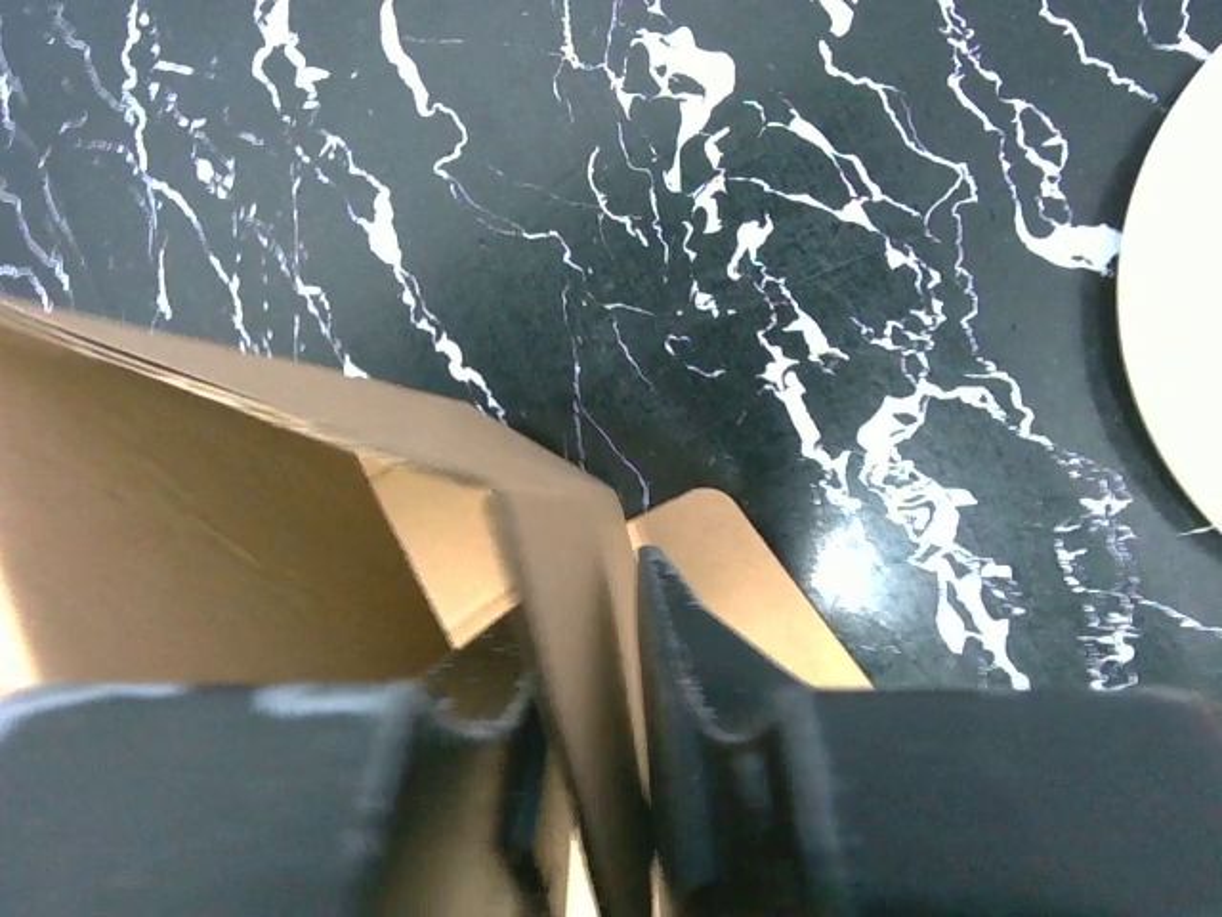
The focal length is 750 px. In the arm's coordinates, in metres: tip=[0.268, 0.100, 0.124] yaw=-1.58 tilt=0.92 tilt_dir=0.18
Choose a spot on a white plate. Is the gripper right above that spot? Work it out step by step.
White plate: pixel (1169, 291)
Where the gripper would land: (692, 531)
Offset right in the image ≈ 0.142 m
Offset up in the image ≈ 0.071 m
Image right, in the arm's axes = (cos(yaw), sin(yaw)) = (cos(-1.58), sin(-1.58)) = (-0.009, -1.000)
Image up, in the arm's axes = (-sin(yaw), cos(yaw)) = (1.000, -0.009)
Move = offset right · image right + offset up · image up = 0.142 · (-0.009, -1.000) + 0.071 · (1.000, -0.009) = (0.070, -0.143) m
New position = tip + move = (0.268, 0.100) + (0.070, -0.143) = (0.338, -0.043) m
Distance to move = √(0.070² + (-0.143)²) = 0.159 m
Lined up (within 0.02 m)? 0.159 ≥ 0.02, so no
